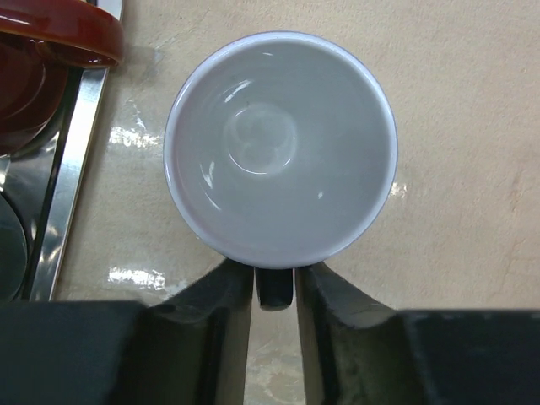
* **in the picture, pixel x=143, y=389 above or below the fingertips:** below
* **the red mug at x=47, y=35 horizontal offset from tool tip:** 0.08 m to the left
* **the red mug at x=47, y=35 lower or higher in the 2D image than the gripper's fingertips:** higher
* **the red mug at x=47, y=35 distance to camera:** 0.12 m
